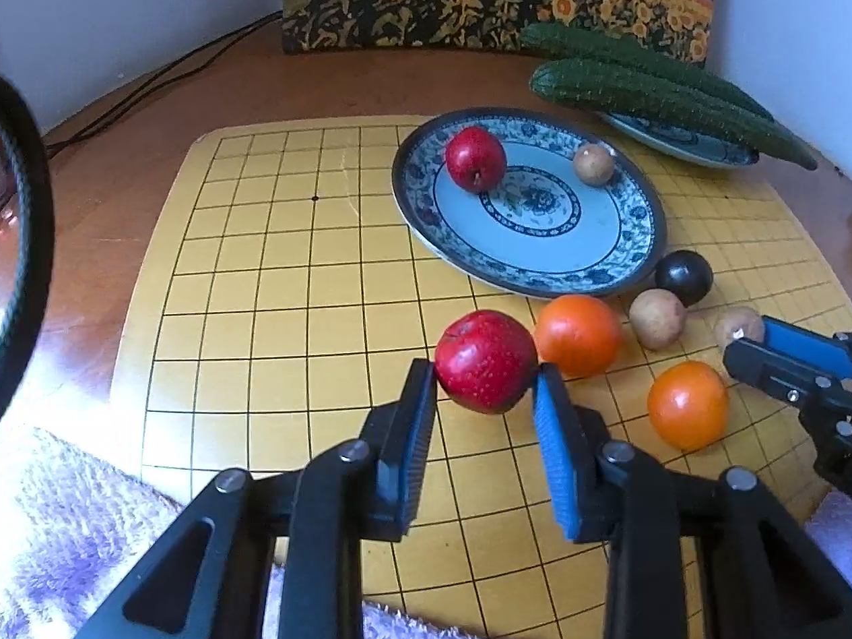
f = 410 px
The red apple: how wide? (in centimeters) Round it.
3
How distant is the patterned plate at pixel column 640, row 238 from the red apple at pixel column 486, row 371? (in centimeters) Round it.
14
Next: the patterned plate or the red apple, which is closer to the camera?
red apple
